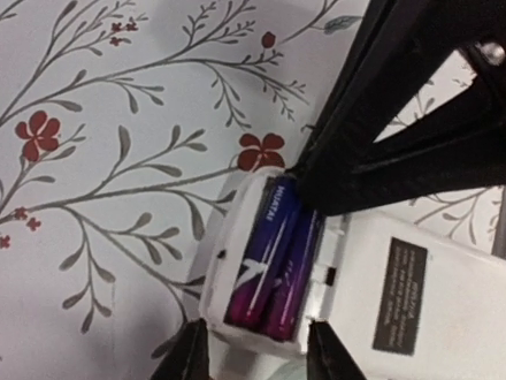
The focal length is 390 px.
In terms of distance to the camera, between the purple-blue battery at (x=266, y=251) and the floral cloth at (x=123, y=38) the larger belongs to the floral cloth.
